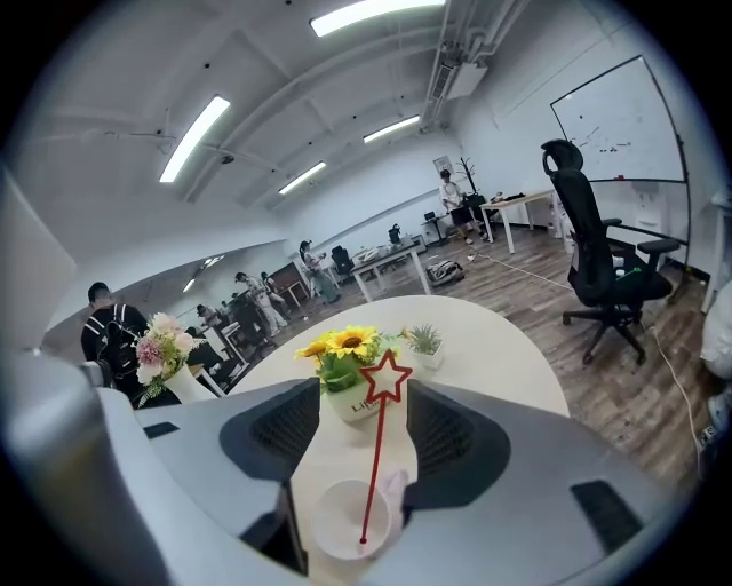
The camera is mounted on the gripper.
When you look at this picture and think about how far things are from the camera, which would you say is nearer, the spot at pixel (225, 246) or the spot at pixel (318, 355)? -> The spot at pixel (318, 355).
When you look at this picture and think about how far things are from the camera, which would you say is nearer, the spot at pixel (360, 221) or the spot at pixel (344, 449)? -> The spot at pixel (344, 449).
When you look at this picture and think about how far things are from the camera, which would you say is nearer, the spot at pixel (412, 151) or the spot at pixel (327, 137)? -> The spot at pixel (327, 137).
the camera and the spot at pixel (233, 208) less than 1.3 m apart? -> No.
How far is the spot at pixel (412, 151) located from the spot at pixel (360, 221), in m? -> 2.29 m.
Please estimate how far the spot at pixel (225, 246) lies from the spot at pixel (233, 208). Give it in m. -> 1.07 m.
